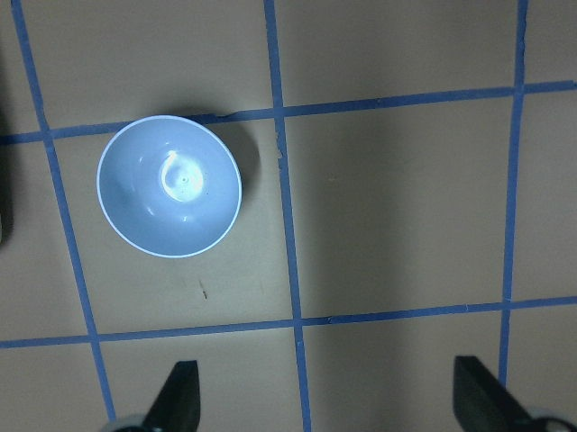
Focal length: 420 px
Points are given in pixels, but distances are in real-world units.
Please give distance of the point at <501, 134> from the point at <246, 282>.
Around 313 mm
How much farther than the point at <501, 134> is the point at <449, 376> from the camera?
Around 78 mm
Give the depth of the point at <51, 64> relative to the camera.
Around 413 mm
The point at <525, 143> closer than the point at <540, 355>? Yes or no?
Yes
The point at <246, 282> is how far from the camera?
Around 475 mm
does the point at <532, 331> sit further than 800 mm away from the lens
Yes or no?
No
